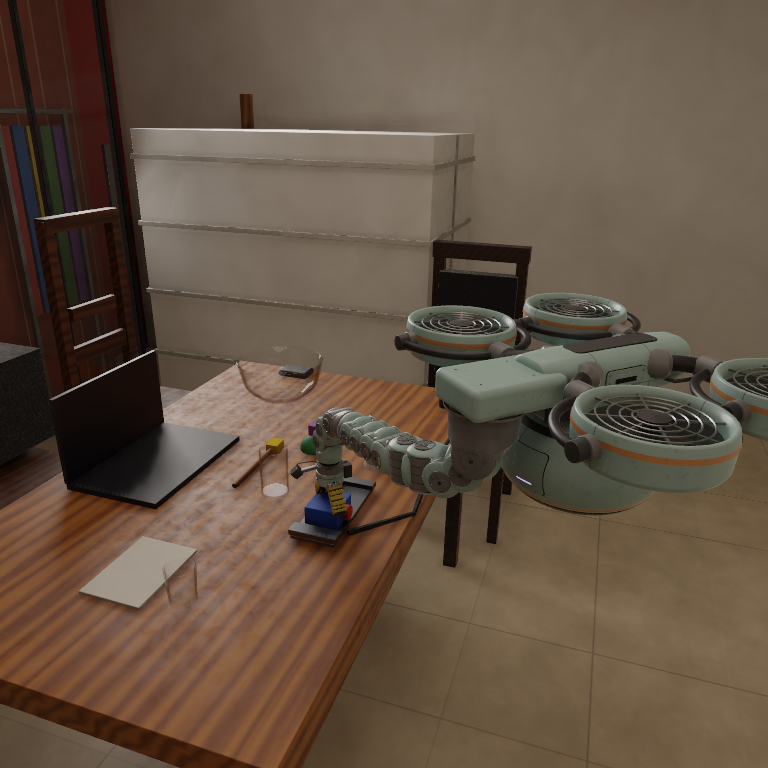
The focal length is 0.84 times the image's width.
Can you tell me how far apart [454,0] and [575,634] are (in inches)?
134.88

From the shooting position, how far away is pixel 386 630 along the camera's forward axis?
2.414m

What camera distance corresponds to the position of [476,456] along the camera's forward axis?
3.749 ft

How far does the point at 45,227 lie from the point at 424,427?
177.5cm

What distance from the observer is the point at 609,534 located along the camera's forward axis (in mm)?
3004

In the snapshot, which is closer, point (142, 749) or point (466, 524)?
point (142, 749)

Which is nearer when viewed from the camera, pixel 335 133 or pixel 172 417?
pixel 172 417

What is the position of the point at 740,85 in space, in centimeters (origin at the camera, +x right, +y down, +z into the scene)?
(189.5, -158.6, 345.1)

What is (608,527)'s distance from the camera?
305.6 cm

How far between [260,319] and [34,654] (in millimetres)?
2458

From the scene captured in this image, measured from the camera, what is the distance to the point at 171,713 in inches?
45.52

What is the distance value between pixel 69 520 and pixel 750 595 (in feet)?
8.317

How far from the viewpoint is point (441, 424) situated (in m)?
2.283

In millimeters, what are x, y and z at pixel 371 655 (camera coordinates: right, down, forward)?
(-44, 962, 2300)

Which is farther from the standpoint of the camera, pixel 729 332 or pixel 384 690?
pixel 729 332

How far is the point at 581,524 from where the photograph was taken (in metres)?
3.076

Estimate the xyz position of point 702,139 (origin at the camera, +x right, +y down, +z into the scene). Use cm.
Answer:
(176.2, -135.2, 359.2)

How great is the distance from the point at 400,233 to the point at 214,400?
1.277m

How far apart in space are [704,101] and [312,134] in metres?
2.151

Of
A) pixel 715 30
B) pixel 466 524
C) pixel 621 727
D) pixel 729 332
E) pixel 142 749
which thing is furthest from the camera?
pixel 729 332

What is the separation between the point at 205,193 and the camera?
3.408 m

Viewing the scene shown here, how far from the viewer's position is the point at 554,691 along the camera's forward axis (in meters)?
2.167

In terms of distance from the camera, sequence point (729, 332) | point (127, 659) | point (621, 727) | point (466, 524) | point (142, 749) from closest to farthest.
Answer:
point (142, 749) → point (127, 659) → point (621, 727) → point (466, 524) → point (729, 332)
